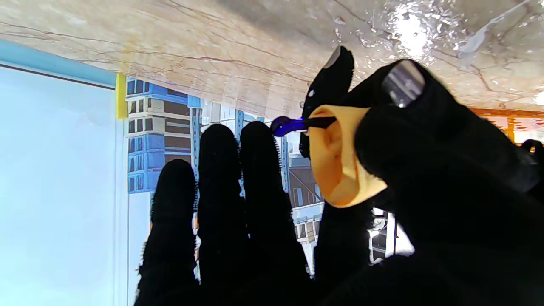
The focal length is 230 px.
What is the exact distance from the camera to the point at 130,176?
33.4 cm

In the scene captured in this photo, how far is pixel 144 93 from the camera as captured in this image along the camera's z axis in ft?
1.178

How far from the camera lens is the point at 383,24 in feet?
0.569

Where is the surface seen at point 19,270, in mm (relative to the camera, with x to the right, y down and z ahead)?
(-277, 130, 248)

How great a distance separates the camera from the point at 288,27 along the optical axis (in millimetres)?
188

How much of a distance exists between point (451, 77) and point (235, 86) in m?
0.261

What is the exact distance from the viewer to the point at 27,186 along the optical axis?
0.851 ft

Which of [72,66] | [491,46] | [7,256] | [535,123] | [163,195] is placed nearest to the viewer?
[163,195]

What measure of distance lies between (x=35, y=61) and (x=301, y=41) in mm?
316

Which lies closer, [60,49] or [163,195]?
[163,195]

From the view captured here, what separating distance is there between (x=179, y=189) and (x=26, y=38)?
0.291m

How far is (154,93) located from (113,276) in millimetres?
268

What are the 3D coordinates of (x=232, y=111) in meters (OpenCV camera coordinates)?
(-0.079, -0.083, 0.471)

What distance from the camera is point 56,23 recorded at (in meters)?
0.209

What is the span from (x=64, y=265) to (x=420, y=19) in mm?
439

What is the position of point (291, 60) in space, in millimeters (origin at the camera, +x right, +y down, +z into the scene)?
(21, -96, 242)

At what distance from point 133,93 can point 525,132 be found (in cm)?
64.3

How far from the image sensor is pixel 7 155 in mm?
250

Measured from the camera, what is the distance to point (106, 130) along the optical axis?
319 millimetres

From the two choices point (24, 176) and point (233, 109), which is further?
point (233, 109)

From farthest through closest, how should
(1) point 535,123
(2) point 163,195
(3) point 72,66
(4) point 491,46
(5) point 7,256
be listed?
1. (1) point 535,123
2. (3) point 72,66
3. (5) point 7,256
4. (4) point 491,46
5. (2) point 163,195

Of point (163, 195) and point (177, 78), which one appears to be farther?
point (177, 78)

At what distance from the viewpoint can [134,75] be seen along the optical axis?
1.077 ft
